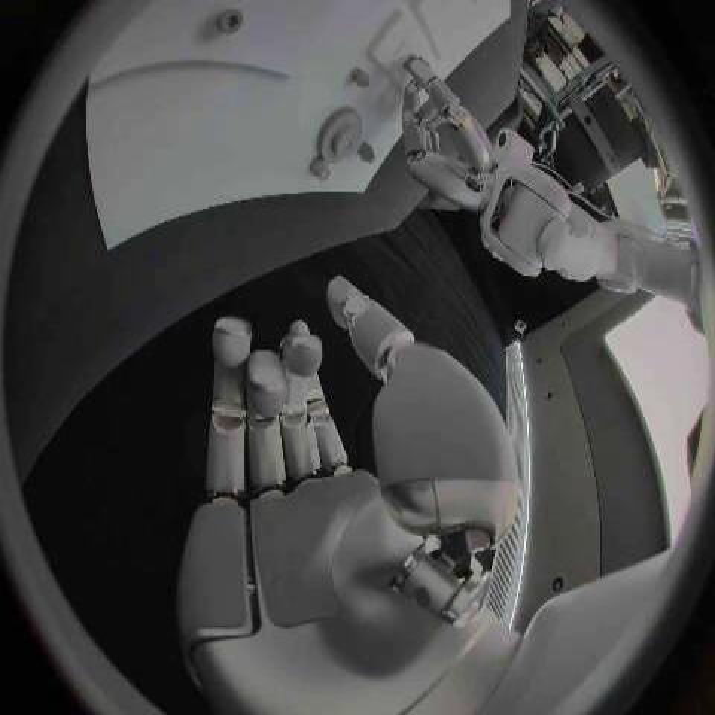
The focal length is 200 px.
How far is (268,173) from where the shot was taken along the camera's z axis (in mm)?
168

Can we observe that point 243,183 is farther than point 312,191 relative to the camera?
No

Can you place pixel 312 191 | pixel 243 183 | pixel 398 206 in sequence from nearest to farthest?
1. pixel 243 183
2. pixel 312 191
3. pixel 398 206

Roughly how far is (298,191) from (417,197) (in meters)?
0.574

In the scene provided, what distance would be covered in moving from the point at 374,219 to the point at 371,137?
0.313 metres

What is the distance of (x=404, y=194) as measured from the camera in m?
0.509

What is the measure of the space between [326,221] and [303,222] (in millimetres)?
70

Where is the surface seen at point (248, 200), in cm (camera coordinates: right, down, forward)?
(-11.6, -14.0, 18.0)

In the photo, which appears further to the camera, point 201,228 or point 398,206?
point 398,206

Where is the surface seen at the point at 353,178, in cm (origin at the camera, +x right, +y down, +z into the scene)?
(0.3, -23.9, 28.4)

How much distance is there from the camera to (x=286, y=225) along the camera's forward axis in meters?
0.275

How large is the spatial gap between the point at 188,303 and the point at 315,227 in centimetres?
24.0

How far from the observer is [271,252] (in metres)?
0.302

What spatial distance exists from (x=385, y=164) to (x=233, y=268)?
310 mm

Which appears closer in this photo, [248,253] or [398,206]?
[248,253]

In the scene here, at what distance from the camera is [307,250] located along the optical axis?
1.302 feet

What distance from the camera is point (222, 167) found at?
0.402ft

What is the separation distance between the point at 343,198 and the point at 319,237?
0.286 feet

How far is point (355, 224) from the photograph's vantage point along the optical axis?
0.460m

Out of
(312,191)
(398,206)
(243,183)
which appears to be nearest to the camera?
(243,183)

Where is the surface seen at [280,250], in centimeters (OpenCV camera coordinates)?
(-12.3, -14.8, 31.8)

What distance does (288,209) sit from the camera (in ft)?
0.809

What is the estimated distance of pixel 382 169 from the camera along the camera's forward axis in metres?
0.322
